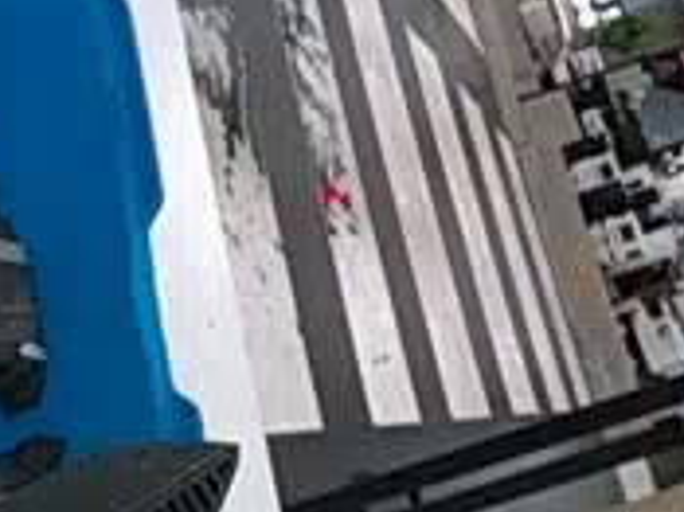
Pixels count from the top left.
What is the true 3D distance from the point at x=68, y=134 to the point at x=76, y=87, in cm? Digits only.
2.2
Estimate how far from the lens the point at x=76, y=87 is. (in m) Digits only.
0.406
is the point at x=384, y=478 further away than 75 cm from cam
Yes
